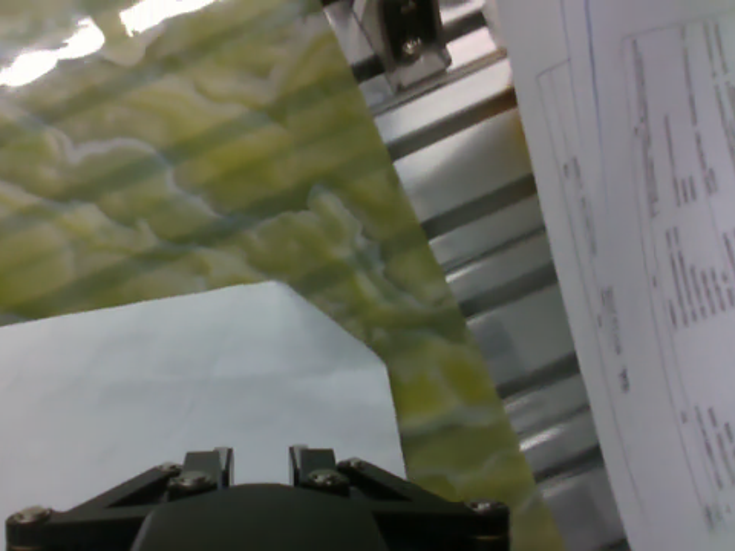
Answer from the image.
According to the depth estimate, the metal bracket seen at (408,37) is 31 centimeters from the camera.
